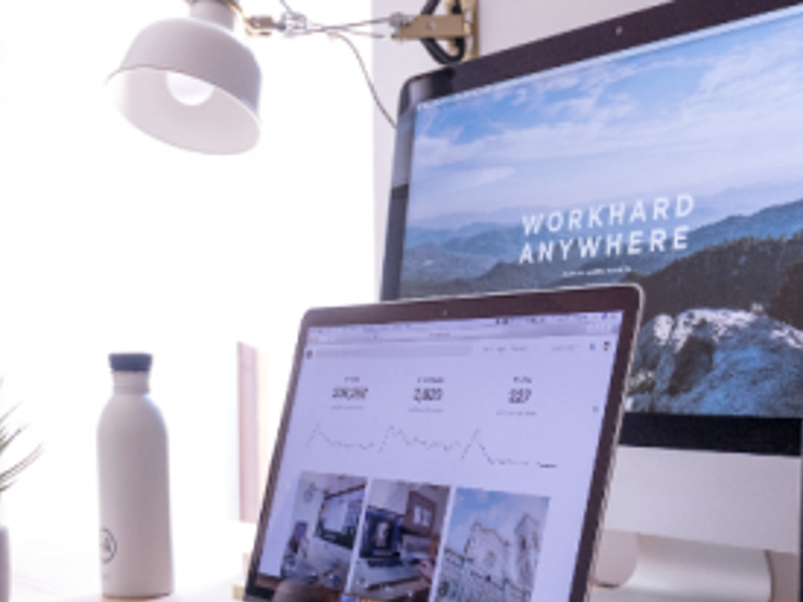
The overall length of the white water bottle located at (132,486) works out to 0.182 metres.
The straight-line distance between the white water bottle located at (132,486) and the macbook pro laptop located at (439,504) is 0.301 metres.
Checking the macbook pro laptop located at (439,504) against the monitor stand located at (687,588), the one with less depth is the macbook pro laptop.
